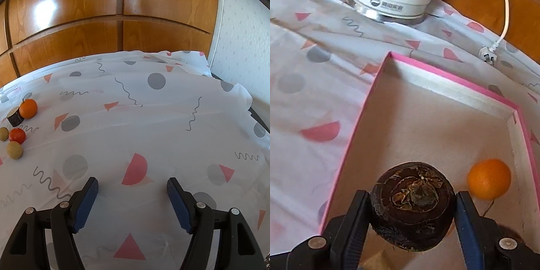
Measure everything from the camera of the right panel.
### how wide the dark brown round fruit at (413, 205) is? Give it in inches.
Maybe 1.6 in.

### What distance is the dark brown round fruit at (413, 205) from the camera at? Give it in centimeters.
The camera is 10.5 cm from the dark brown round fruit at (413, 205).

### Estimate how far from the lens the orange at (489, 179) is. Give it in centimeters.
Roughly 19.7 cm from the viewpoint.

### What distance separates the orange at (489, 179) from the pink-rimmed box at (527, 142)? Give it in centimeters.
My estimate is 9.8 cm.

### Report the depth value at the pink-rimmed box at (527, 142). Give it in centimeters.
26.0 cm.

